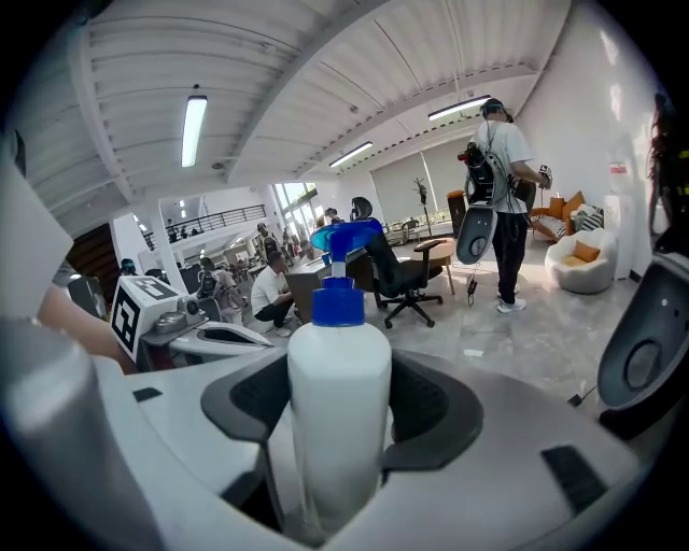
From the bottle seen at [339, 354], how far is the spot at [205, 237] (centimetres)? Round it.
Approximately 944cm.

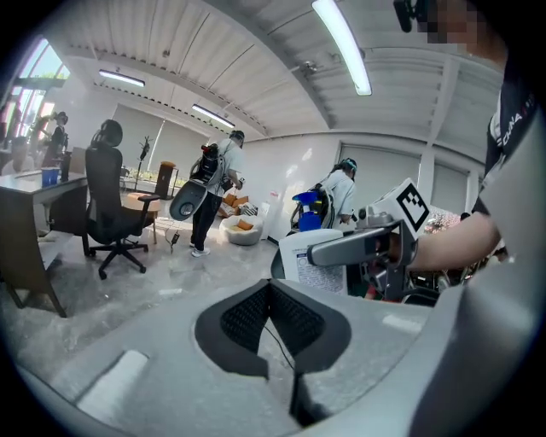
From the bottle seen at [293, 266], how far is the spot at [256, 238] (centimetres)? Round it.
Approximately 245cm.

